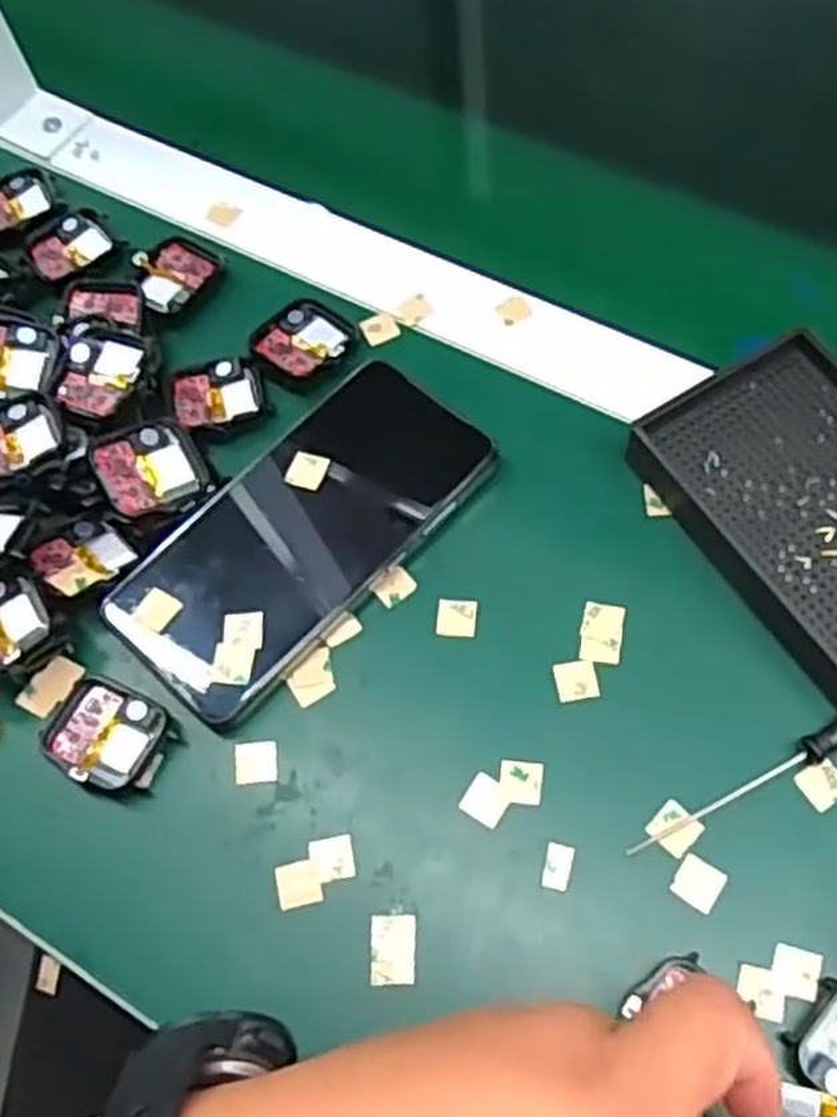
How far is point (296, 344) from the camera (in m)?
0.43
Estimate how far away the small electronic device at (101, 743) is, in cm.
36.6
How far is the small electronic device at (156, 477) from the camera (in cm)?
39.6
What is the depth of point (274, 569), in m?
0.38
